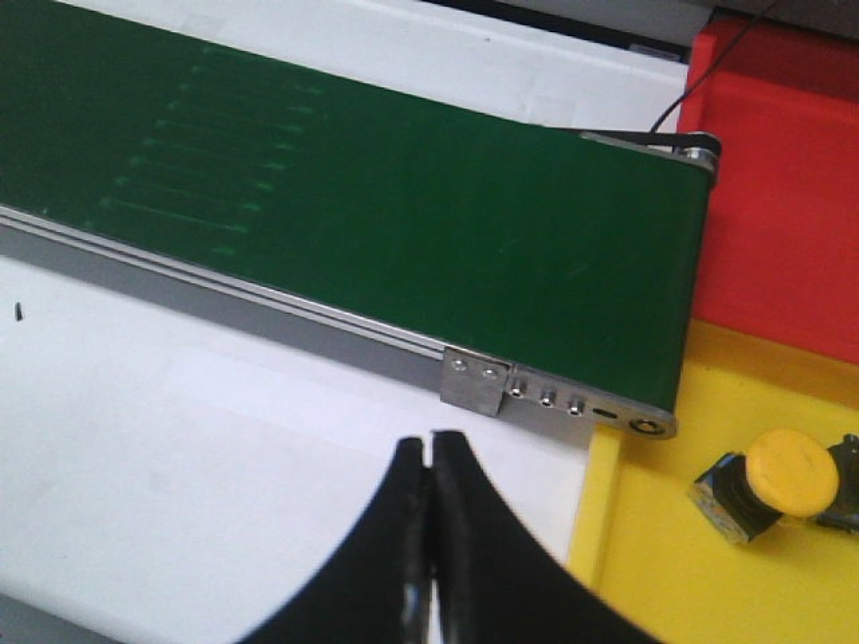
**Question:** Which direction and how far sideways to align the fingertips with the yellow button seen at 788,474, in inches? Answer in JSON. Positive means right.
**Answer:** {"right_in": 6.0}

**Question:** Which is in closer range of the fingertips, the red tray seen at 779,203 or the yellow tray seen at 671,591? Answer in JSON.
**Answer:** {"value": "yellow tray"}

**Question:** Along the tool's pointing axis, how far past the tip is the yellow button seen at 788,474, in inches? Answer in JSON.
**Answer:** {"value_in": 5.8}

